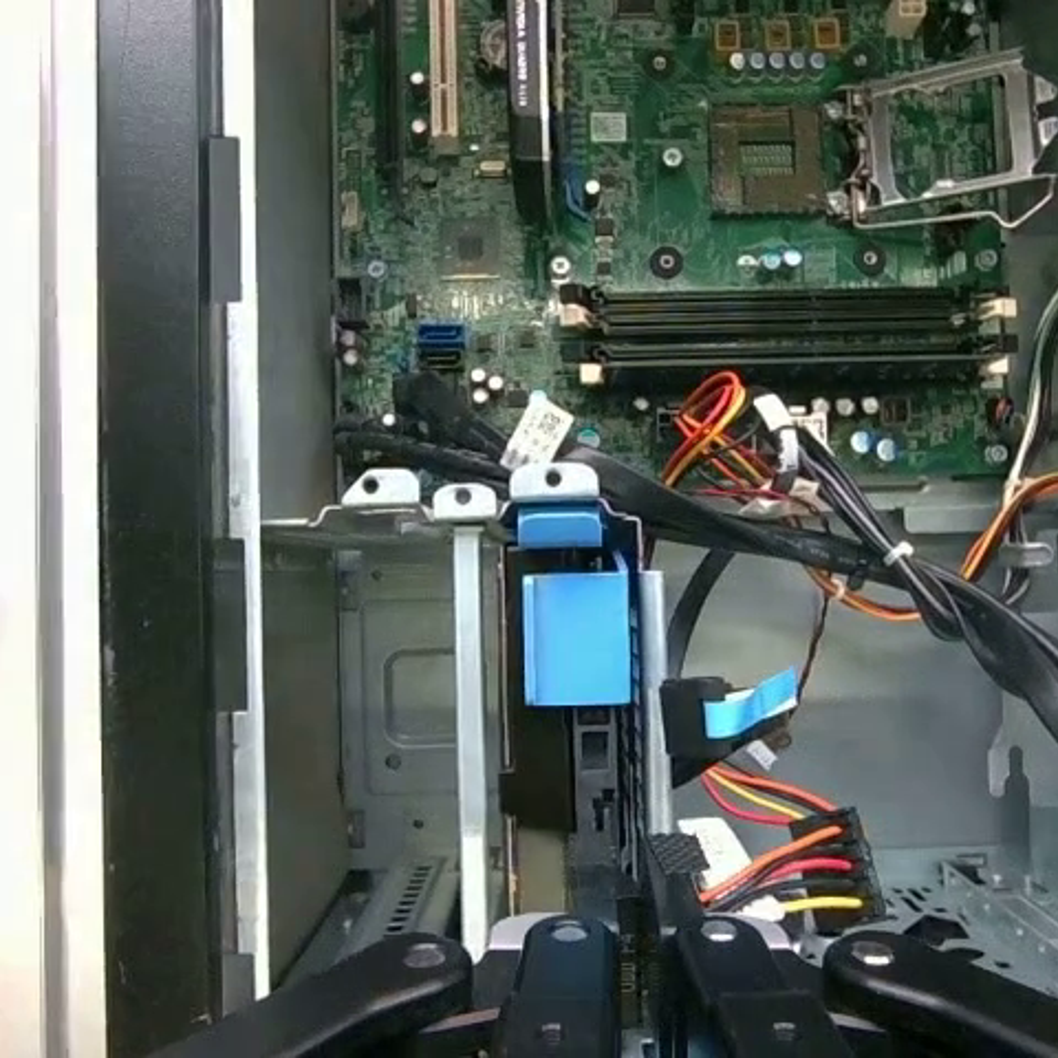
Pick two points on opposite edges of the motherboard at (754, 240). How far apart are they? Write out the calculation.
Actual size ≈ 24.3 cm
Edge pixels: (336, 240), (999, 240)
Size in pixels = 999 - 336 = 663 px
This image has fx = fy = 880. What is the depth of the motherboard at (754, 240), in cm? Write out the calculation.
Distance = focal length · actual size / size in pixels = 880 · 24.3 / 663 = 32.3 cm
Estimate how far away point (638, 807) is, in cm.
18.1
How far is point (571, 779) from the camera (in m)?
0.177
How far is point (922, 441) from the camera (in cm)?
31.8
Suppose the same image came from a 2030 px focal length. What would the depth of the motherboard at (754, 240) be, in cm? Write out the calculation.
Distance = focal length · actual size / size in pixels = 2030 · 24.3 / 663 = 74.4 cm
